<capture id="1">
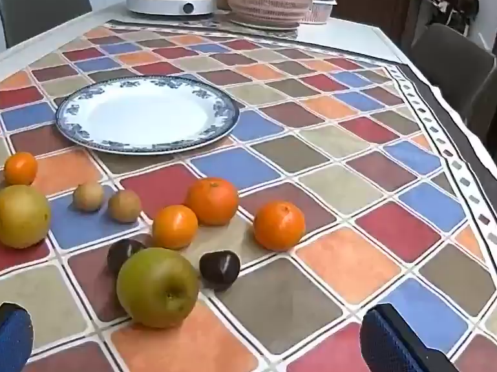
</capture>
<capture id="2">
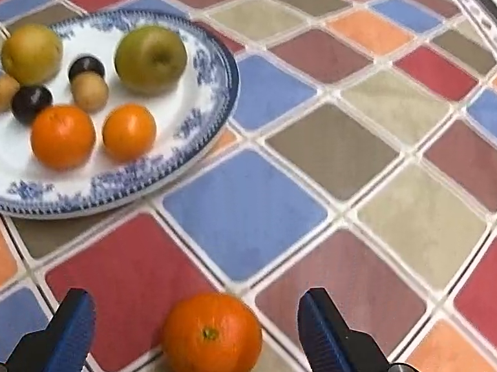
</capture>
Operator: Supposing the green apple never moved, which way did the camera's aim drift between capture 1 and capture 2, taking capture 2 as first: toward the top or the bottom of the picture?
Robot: the top
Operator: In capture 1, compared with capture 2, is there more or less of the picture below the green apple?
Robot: less
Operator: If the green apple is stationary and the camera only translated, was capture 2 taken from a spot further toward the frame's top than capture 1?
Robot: no
